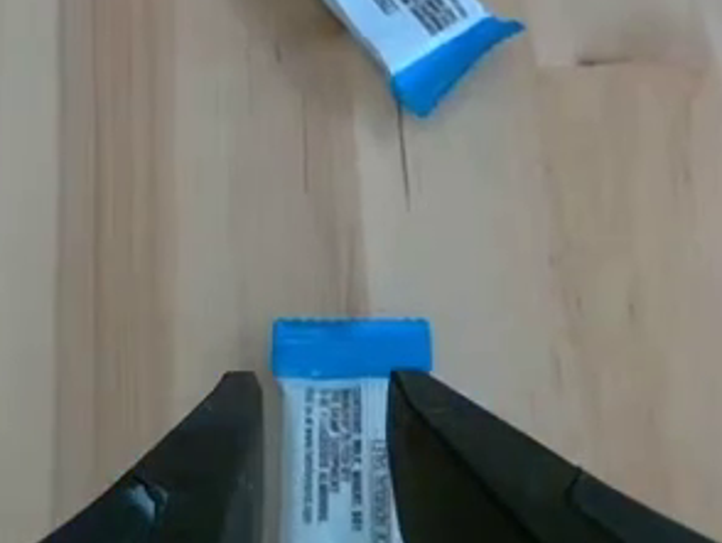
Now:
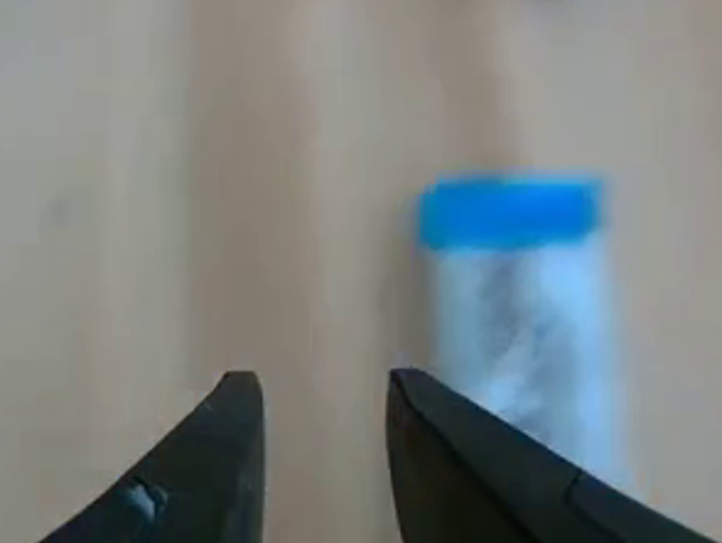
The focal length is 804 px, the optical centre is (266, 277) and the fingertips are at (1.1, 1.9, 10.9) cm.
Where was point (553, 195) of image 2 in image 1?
[389, 332]
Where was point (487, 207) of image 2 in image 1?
[328, 344]
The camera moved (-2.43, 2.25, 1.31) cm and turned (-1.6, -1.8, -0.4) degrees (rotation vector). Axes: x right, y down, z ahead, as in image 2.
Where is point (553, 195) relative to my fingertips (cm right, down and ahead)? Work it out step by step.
In image 1: (389, 332)
Lens distortion: small
Without the rotation = (389, 332) rotated by (1.6, 1.8, 0.4) degrees = (414, 311)
Disparity in x = 414 - 553 = -139 px
Pixels from centre = 414 - 266 = 148 px
Depth = (focal length * move right - pixels from centre * move ahead) / disparity = (804 * (-2.43) - 148 * 1.31) / (-139) = (-1953.72 - 193.88) / (-139) = -2147.6 / (-139) = 15.5 cm
Right of the camera = (x - centre x) * depth / focal length = (553 - 266) * 15.5 / 804 = 5.5 cm
Down from the camera = (y - centre y) * depth / focal length = (195 - 277) * 15.5 / 804 = -1.6 cm
From the fingertips = (right, down, depth) - fingertips = (5.5, -1.6, 15.5) - (1.1, 1.9, 10.9) = (4.4, -3.5, 4.6) cm
Between the fingers? no
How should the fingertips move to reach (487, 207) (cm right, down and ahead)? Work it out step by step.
In image 1: (328, 344)
Lens distortion: small
Without the rotation = (328, 344) rotated by (1.6, 1.8, 0.4) degrees = (353, 322)
Disparity in x = 353 - 487 = -134 px
Pixels from centre = 353 - 266 = 87 px
Depth = (focal length * move right - pixels from centre * move ahead) / disparity = (804 * (-2.43) - 87 * 1.31) / (-134) = (-1953.72 - 113.97) / (-134) = -2067.69 / (-134) = 15.4 cm
Right of the camera = (x - centre x) * depth / focal length = (487 - 266) * 15.4 / 804 = 4.2 cm
Down from the camera = (y - centre y) * depth / focal length = (207 - 277) * 15.4 / 804 = -1.3 cm
From the fingertips = (right, down, depth) - fingertips = (4.2, -1.3, 15.4) - (1.1, 1.9, 10.9) = (3.1, -3.2, 4.5) cm
Between the fingers? no
